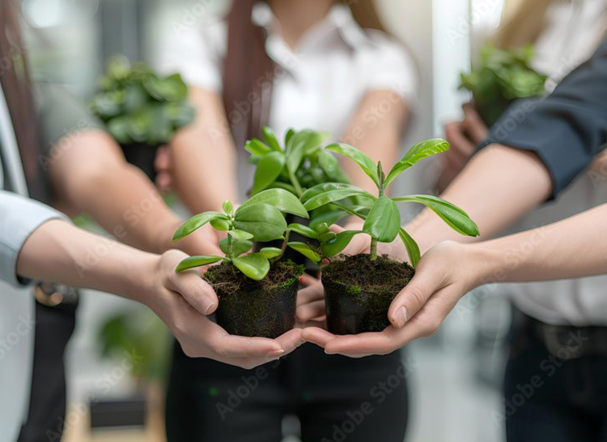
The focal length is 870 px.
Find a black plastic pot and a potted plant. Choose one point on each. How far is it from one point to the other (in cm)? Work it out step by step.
Black plastic pot: pixel (257, 311), depth ≈ 86.5 cm
Potted plant: pixel (382, 222), depth ≈ 81.3 cm
Offset across the image ≈ 14.8 cm
Depth offset = 86.5 - 81.3 = 5.2 cm
Distance = √(offset across the image² + depth offset²) = √(14.8² + 5.2²) = 15.7 cm
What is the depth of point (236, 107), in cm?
127.0
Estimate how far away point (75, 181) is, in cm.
116.4
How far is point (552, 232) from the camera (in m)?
0.939
